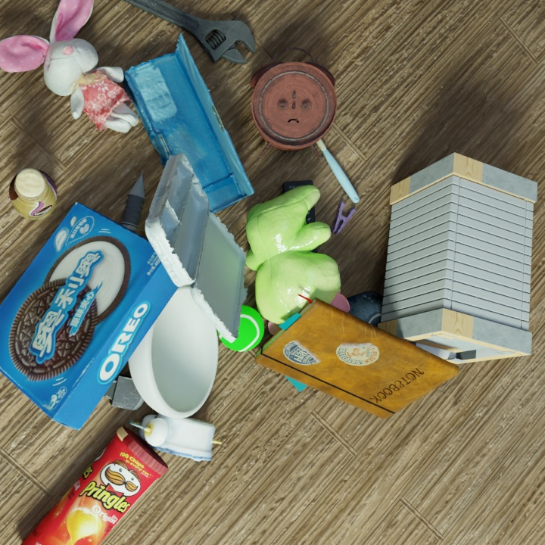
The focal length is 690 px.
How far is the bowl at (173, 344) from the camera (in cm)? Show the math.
Edge pixels: (209, 318), (148, 405)
Physical span: about 14.2 cm
Apparent span = sqrt((209 - 148)^2 + (405 - 318)^2) = 106 px
Depth = focal length * physical span / apparent span = 690 * 14.2 / 106 = 92.4 cm
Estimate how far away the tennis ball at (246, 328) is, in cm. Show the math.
Edge pixels: (259, 312), (231, 350)
Physical span: about 6.6 cm
Apparent span = sqrt((259 - 231)^2 + (350 - 312)^2) = 47 px
Depth = focal length * physical span / apparent span = 690 * 6.6 / 47 = 96.9 cm
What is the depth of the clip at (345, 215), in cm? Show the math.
Edge pixels: (346, 201), (332, 232)
Physical span: about 5.1 cm
Apparent span = sqrt((346 - 332)^2 + (232 - 201)^2) = 34 px
Depth = focal length * physical span / apparent span = 690 * 5.1 / 34 = 103.5 cm
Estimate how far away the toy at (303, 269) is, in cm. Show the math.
Edge pixels: (311, 184), (345, 312)
Physical span: about 18.2 cm
Apparent span = sqrt((345 - 311)^2 + (312 - 184)^2) = 132 px
Depth = focal length * physical span / apparent span = 690 * 18.2 / 132 = 95.1 cm
